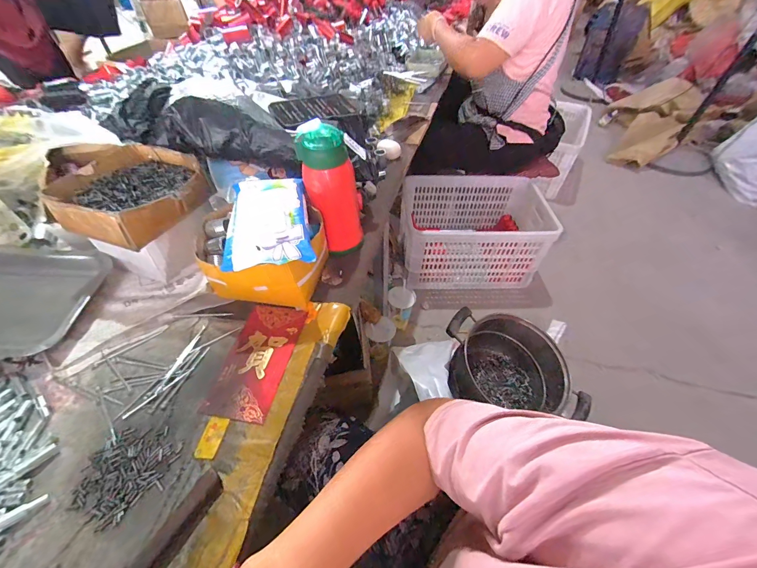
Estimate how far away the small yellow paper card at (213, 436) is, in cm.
36.7
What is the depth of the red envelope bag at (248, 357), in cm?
43.7
